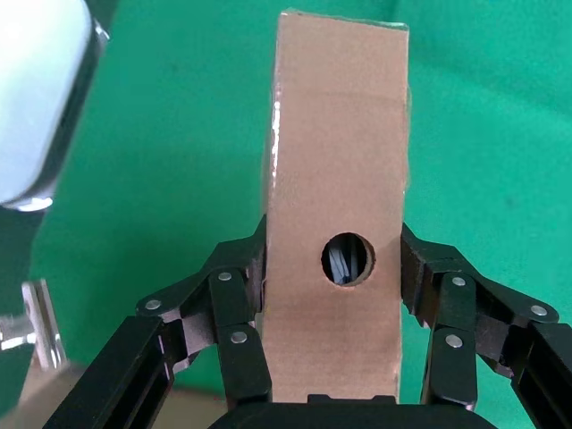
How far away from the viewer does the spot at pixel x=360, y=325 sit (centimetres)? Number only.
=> 13.6
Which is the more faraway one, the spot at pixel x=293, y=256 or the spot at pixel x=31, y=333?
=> spot at pixel x=31, y=333
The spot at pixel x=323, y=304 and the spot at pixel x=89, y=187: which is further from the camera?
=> spot at pixel x=89, y=187
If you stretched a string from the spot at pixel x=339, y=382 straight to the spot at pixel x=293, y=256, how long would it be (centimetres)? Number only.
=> 4.7
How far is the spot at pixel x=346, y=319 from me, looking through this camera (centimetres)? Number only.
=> 13.6
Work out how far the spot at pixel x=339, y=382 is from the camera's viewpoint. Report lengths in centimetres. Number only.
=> 13.4
